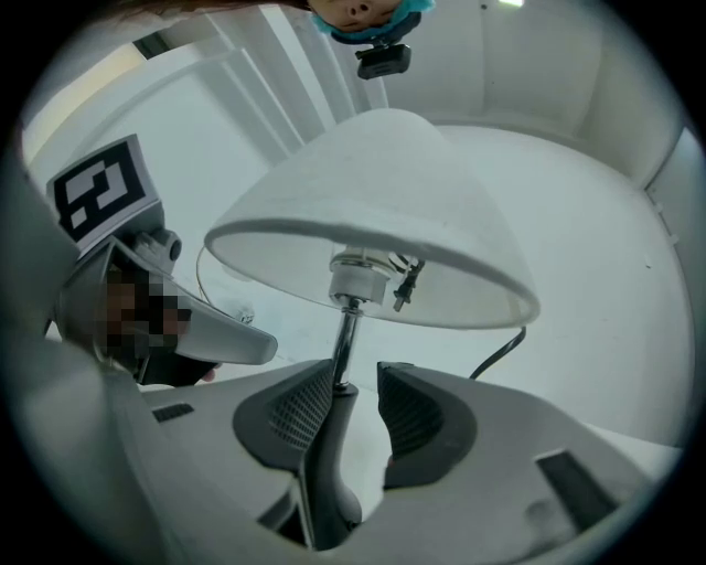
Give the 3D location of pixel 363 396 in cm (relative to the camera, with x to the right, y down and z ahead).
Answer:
(3.1, 37.8, 48.1)

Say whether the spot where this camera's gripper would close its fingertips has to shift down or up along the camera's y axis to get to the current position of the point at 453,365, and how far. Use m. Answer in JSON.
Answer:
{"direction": "down", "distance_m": 0.201}

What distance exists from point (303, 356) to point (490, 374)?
637 millimetres

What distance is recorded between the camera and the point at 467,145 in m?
0.72

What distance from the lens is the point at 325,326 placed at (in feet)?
1.96

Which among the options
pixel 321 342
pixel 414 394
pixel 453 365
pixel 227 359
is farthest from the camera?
pixel 321 342

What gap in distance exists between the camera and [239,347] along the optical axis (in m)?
0.10

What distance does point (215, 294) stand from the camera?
53.8 cm

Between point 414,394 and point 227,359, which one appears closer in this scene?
point 414,394

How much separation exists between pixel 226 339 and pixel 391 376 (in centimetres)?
11.1

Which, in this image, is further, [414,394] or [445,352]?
[445,352]

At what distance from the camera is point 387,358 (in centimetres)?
49.7

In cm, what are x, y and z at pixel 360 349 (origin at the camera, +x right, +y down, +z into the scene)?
(2.0, 22.9, 53.6)

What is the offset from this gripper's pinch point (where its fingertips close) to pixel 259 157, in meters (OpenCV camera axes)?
(-0.436, -0.637, 0.508)

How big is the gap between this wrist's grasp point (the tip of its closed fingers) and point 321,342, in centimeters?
52.1

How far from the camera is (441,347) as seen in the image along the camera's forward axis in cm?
45.5

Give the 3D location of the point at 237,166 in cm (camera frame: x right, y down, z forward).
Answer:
(-48.5, -48.1, 52.8)

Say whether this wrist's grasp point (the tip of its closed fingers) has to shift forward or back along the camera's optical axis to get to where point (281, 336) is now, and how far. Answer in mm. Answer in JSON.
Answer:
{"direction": "forward", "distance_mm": 551}

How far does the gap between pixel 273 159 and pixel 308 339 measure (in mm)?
880

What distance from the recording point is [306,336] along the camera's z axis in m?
0.62

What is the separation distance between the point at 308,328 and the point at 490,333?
0.63m

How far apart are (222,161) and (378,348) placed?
0.91 metres

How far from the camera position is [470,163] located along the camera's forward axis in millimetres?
669

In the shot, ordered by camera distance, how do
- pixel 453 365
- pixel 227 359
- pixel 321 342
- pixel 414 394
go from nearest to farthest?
pixel 414 394
pixel 227 359
pixel 453 365
pixel 321 342

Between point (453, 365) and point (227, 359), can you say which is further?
point (453, 365)

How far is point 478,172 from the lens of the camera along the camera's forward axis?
63.8 centimetres

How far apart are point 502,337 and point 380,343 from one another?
393 millimetres
